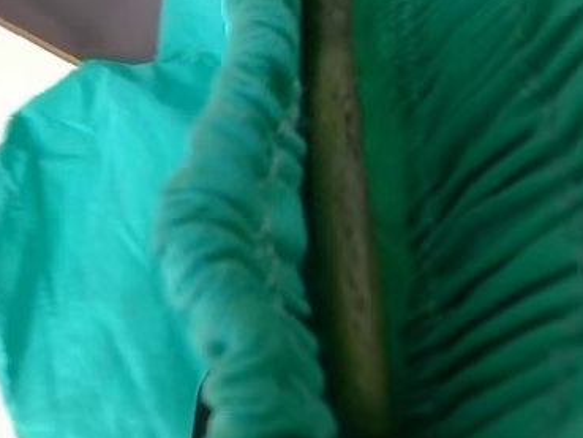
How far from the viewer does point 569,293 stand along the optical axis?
0.078 metres

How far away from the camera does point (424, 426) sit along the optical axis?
0.260 feet

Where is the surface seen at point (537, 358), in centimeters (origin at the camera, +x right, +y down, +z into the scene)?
(3.0, 1.7, 7.7)

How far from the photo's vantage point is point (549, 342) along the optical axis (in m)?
0.077

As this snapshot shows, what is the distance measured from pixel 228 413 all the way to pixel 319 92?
0.036 meters

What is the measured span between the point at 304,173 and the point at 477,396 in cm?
3.5

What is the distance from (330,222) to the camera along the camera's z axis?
0.071 meters

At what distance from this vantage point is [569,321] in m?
0.077

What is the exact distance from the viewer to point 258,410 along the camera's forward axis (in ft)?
0.207

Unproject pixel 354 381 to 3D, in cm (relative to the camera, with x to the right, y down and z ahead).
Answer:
(0.7, 1.8, 7.0)

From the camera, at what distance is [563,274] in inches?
3.09

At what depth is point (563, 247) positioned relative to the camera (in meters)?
0.079

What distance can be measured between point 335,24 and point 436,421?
50mm

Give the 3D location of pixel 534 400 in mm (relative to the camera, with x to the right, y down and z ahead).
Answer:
(28, 21, 74)

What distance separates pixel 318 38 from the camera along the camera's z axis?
7.3 centimetres
